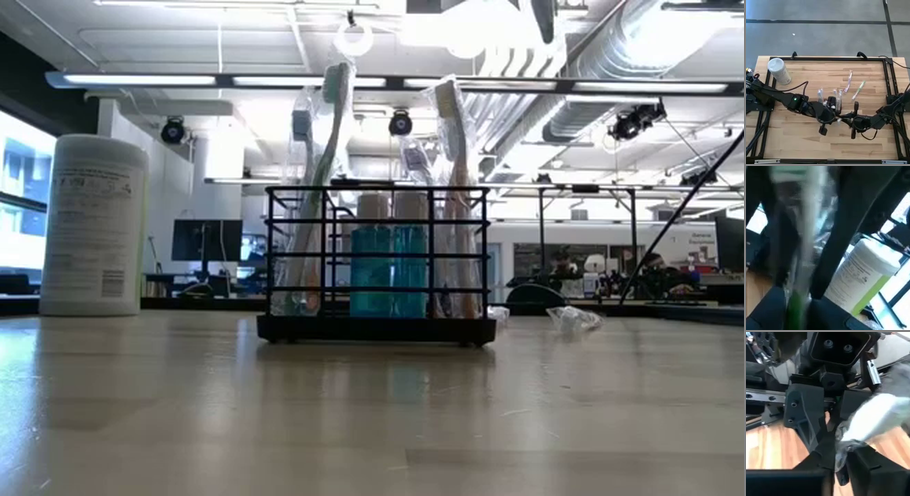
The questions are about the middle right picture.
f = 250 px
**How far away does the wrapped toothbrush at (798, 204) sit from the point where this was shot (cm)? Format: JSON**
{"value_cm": 8.7}

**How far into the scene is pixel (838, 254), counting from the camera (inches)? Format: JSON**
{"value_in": 3.6}

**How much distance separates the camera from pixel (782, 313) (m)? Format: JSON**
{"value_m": 0.076}

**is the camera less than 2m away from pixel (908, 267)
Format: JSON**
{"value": false}

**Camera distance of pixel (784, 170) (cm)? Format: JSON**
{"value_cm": 8.7}

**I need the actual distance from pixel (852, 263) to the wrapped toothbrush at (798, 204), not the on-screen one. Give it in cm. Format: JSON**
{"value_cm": 51.3}

